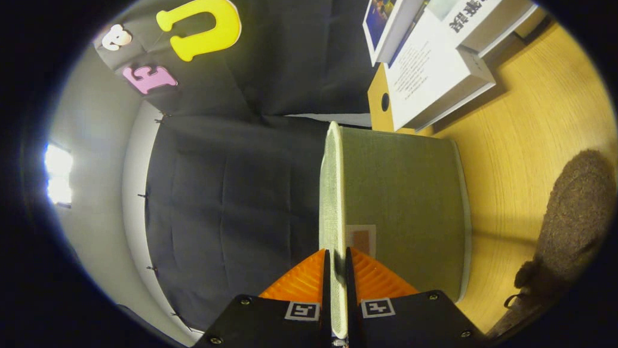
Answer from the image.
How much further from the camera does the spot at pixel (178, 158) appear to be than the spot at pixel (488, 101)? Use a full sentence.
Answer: Depth-wise, the spot at pixel (178, 158) exceeds the spot at pixel (488, 101) by 36.3 inches.
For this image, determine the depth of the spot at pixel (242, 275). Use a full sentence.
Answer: The camera sees the spot at pixel (242, 275) at a depth of 34.5 inches.
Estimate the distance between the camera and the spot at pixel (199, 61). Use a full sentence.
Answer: From the lens, the spot at pixel (199, 61) is about 22.5 inches away.
